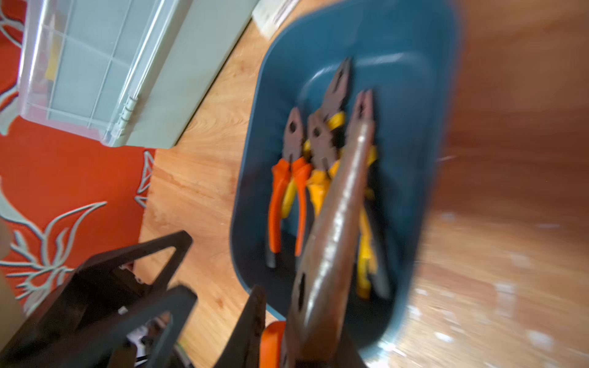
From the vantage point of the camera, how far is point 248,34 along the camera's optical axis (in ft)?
1.100

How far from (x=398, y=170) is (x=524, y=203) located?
0.256 ft

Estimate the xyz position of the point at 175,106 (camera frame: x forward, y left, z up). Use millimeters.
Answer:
(382, 209, 126)

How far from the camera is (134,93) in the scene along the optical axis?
0.311 meters

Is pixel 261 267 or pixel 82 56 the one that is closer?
pixel 261 267

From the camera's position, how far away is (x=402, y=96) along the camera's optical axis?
18.1cm

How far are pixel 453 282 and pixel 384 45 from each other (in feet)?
0.630

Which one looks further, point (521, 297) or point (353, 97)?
point (353, 97)

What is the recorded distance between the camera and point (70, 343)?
0.098 m

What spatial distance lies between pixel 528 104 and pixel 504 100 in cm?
1.3

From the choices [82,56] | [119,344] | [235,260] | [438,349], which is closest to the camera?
[119,344]

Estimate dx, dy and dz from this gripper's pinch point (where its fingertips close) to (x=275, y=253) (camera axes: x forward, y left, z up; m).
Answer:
(0.125, 0.015, -0.022)

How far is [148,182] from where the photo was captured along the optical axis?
574 millimetres

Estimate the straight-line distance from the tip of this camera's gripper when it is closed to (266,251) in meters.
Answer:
0.134

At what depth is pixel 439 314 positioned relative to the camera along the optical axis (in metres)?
0.158

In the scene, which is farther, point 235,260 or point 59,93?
point 59,93

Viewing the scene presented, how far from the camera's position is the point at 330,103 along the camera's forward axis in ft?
0.696

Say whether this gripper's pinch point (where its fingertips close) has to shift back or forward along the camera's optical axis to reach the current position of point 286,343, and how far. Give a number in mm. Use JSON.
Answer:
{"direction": "back", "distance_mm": 31}

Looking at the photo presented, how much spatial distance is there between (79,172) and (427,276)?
0.665 m

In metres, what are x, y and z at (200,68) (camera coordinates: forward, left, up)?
(0.351, 0.150, 0.177)

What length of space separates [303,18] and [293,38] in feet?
0.059

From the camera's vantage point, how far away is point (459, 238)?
0.155 meters

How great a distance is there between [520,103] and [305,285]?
19.1cm

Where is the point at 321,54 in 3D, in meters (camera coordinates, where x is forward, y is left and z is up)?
(0.220, -0.035, 0.125)

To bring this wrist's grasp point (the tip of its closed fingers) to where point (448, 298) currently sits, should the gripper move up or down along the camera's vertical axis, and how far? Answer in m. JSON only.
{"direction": "down", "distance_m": 0.033}

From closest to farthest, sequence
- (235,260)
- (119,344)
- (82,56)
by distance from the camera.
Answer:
(119,344), (235,260), (82,56)

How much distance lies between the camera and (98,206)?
503 mm
